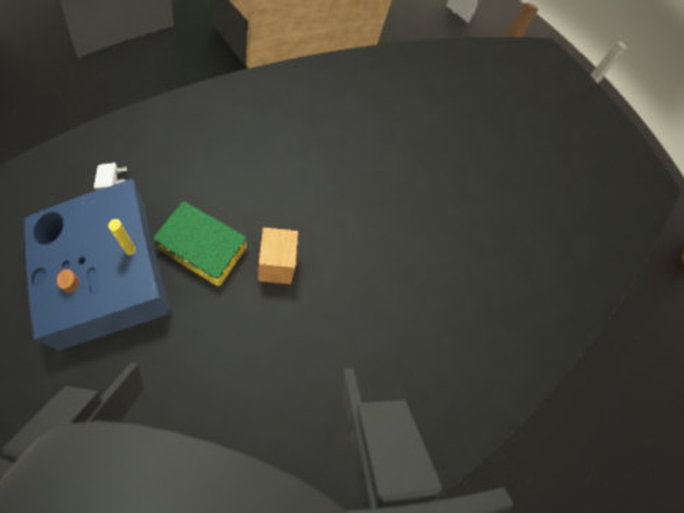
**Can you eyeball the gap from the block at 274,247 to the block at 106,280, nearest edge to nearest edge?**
11.4 centimetres

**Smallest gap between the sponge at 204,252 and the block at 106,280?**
0.6 centimetres

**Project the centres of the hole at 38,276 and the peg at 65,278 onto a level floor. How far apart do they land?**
4.8 centimetres

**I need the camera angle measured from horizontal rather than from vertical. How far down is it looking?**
62°

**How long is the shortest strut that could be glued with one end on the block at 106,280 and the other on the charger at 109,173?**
3.7 centimetres

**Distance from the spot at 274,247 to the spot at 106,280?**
19.4 centimetres

